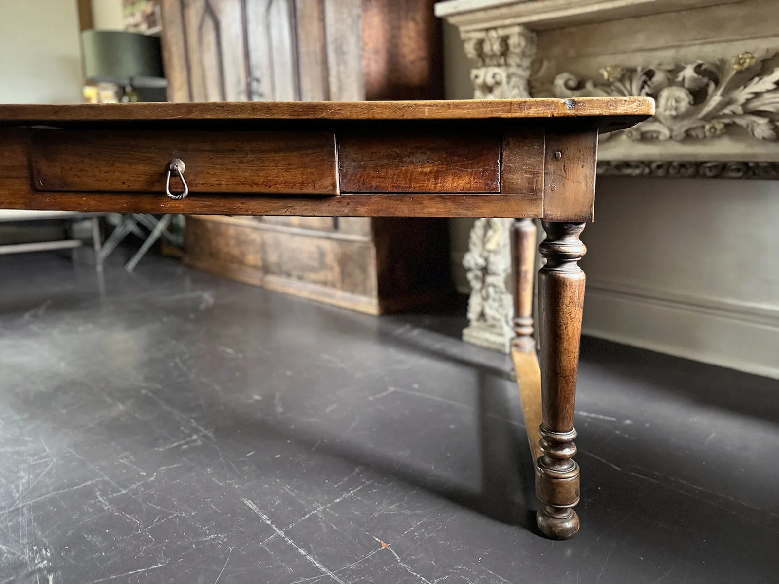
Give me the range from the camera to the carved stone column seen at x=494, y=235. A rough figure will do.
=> Roughly 282 centimeters from the viewpoint.
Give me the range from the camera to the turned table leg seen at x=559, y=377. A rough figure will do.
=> Roughly 184 centimeters from the viewpoint.
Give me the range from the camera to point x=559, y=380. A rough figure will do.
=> Roughly 184 centimeters from the viewpoint.
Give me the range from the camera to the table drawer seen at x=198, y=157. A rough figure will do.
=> Roughly 178 centimeters from the viewpoint.
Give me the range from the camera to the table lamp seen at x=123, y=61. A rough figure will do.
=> Roughly 440 centimeters from the viewpoint.
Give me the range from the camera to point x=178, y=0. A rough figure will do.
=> Roughly 393 centimeters from the viewpoint.
